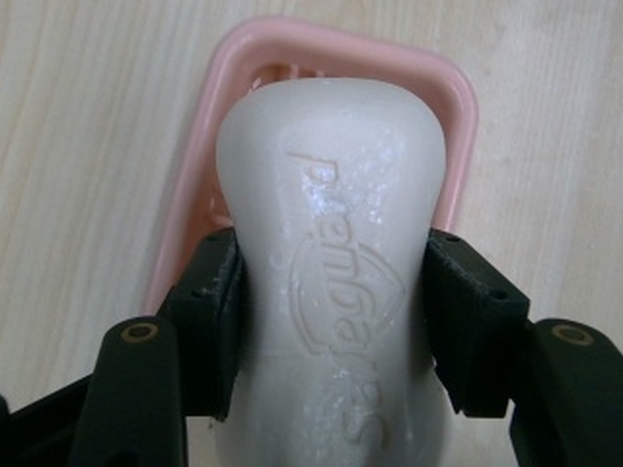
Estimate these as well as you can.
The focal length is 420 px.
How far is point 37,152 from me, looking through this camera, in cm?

15.6 cm

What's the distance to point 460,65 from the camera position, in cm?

16.2 cm

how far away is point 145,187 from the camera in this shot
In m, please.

0.157 m

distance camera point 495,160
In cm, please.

16.1 cm

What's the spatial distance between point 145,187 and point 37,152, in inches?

1.7 in

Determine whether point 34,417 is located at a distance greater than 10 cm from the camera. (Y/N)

N

